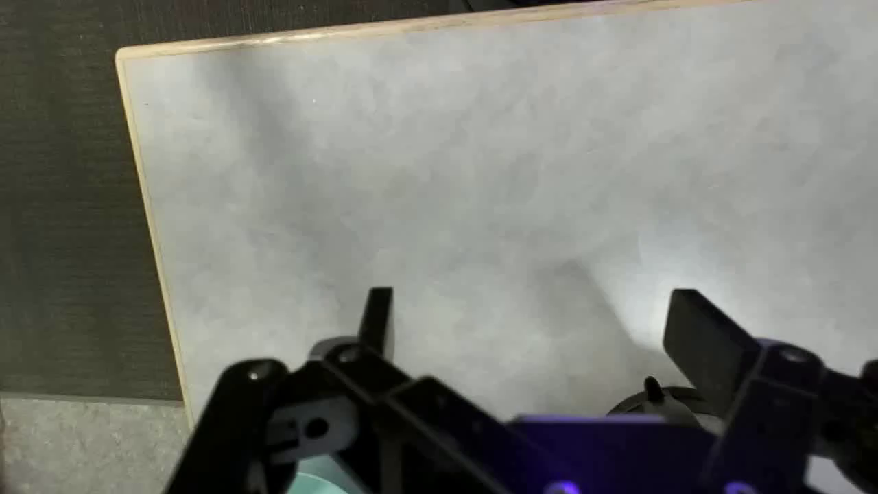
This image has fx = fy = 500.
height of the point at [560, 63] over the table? 0.0 cm
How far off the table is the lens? 48.1 cm
